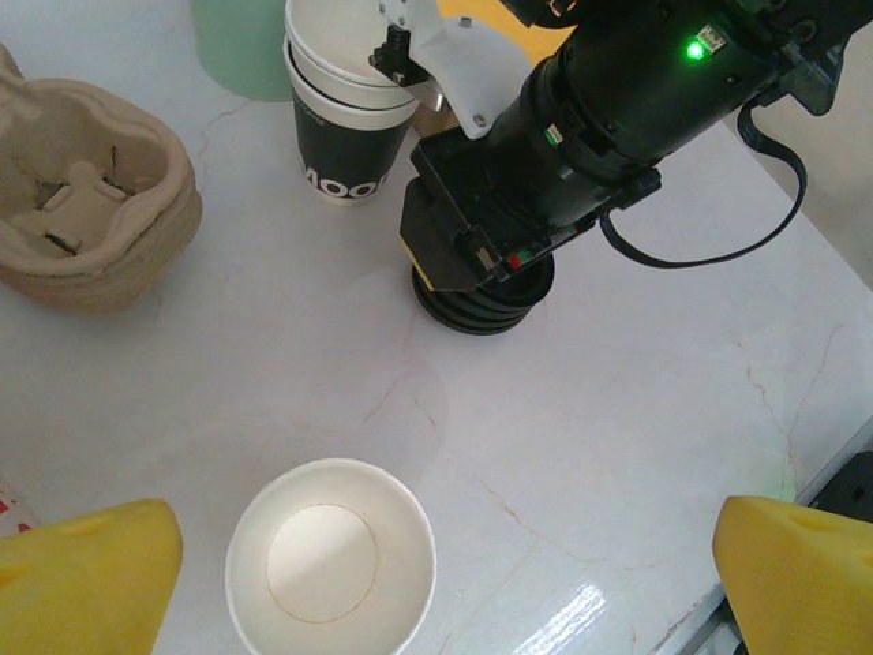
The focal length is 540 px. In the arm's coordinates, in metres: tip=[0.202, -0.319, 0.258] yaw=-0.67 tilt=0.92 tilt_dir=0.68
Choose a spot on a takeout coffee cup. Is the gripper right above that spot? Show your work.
Takeout coffee cup: at (330, 575)
Going straight down, the gripper lands at: (330, 564)
Offset right in the image ≈ 0.000 m
Offset up in the image ≈ -0.005 m
Image right, in the arm's axes = (cos(yaw), sin(yaw)) = (cos(-0.67), sin(-0.67)) = (0.784, -0.621)
Image up, in the arm's axes = (-sin(yaw), cos(yaw)) = (0.621, 0.784)
Move = offset right · image right + offset up · image up = 0.000 · (0.784, -0.621) + (-0.005) · (0.621, 0.784) = (-0.003, -0.004) m
Target = tip + move = (0.202, -0.319) + (-0.003, -0.004) = (0.199, -0.323) m
Distance to move = √((-0.003)² + (-0.004)²) = 0.005 m
Lined up (within 0.02 m)? 0.005 < 0.02, so yes
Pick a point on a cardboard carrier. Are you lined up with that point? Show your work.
Cardboard carrier: at (82, 204)
Going straight down, the gripper lands at: (330, 564)
Offset right in the image ≈ -0.157 m
Offset up in the image ≈ 0.183 m
Image right, in the arm's axes = (cos(yaw), sin(yaw)) = (cos(-0.67), sin(-0.67)) = (0.784, -0.621)
Image up, in the arm's axes = (-sin(yaw), cos(yaw)) = (0.621, 0.784)
Move = offset right · image right + offset up · image up = -0.157 · (0.784, -0.621) + 0.183 · (0.621, 0.784) = (-0.009, 0.241) m
Target = tip + move = (0.202, -0.319) + (-0.009, 0.241) = (0.193, -0.078) m
Distance to move = √((-0.009)² + 0.241²) = 0.241 m
Lined up (within 0.02 m)? 0.241 ≥ 0.02, so no
